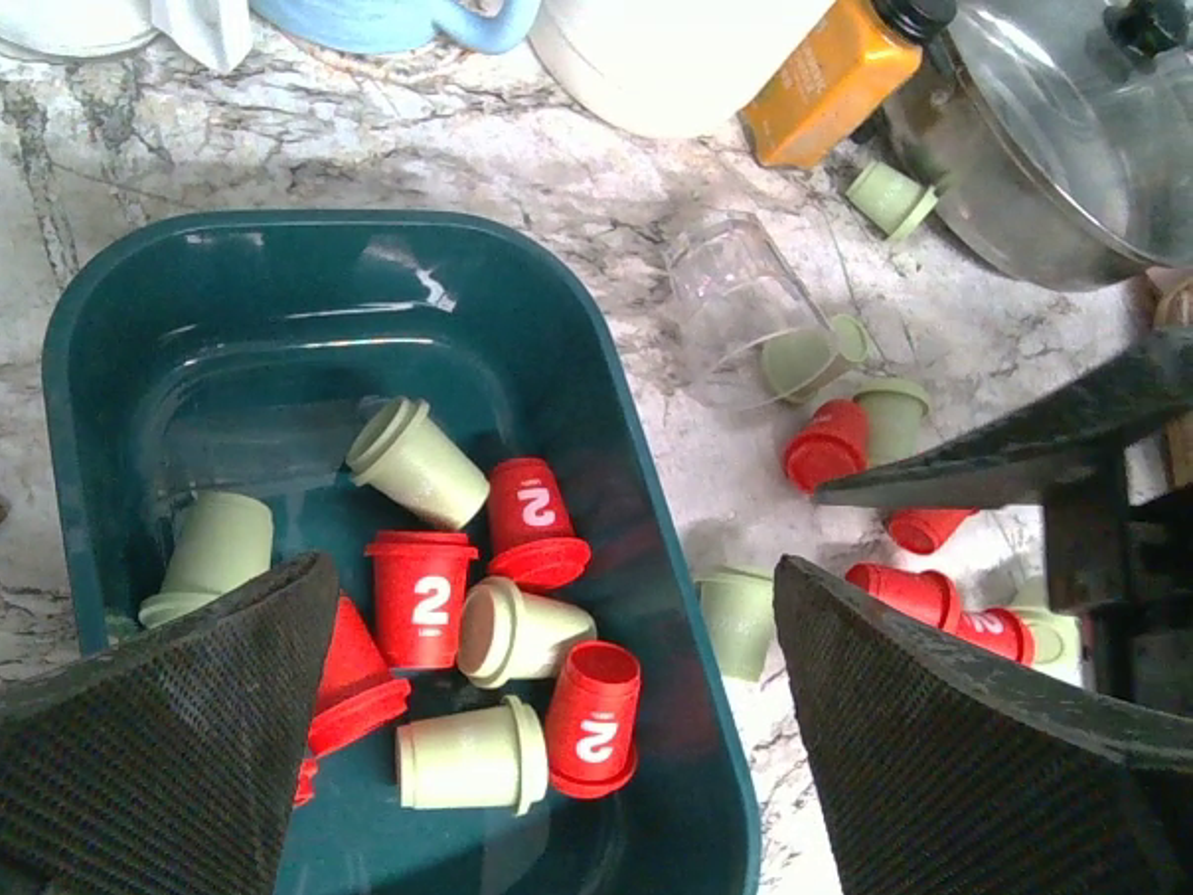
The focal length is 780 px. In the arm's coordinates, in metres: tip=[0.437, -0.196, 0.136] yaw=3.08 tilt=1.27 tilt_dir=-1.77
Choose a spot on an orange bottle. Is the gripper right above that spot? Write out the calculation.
Orange bottle: at (862, 50)
Spot straight below the gripper: (400, 642)
Offset right in the image ≈ 0.178 m
Offset up in the image ≈ 0.270 m
Image right, in the arm's axes = (cos(yaw), sin(yaw)) = (cos(3.08), sin(3.08)) = (-0.998, 0.062)
Image up, in the arm's axes = (-sin(yaw), cos(yaw)) = (-0.062, -0.998)
Move = offset right · image right + offset up · image up = 0.178 · (-0.998, 0.062) + 0.270 · (-0.062, -0.998) = (-0.194, -0.258) m
Goal = tip + move = (0.437, -0.196) + (-0.194, -0.258) = (0.243, -0.454) m
Distance to move = √((-0.194)² + (-0.258)²) = 0.323 m
Lined up (within 0.02 m)? 0.323 ≥ 0.02, so no
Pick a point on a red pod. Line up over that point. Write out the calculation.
Red pod: at (589, 722)
Spot straight below the gripper: (400, 642)
Offset right in the image ≈ 0.057 m
Offset up in the image ≈ -0.023 m
Image right, in the arm's axes = (cos(yaw), sin(yaw)) = (cos(3.08), sin(3.08)) = (-0.998, 0.062)
Image up, in the arm's axes = (-sin(yaw), cos(yaw)) = (-0.062, -0.998)
Move = offset right · image right + offset up · image up = 0.057 · (-0.998, 0.062) + (-0.023) · (-0.062, -0.998) = (-0.055, 0.026) m
Goal = tip + move = (0.437, -0.196) + (-0.055, 0.026) = (0.382, -0.170) m
Distance to move = √((-0.055)² + 0.026²) = 0.061 m
Lined up to begin with (within 0.02 m)? 0.061 ≥ 0.02, so no
